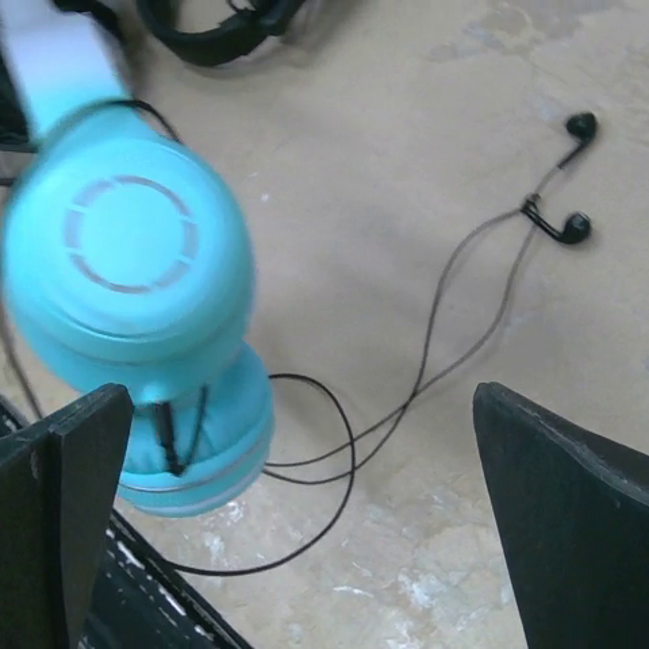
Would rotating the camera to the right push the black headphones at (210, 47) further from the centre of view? yes
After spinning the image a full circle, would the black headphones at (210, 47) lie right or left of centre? left
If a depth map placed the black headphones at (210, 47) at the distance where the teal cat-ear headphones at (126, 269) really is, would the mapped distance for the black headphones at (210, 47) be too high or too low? too low
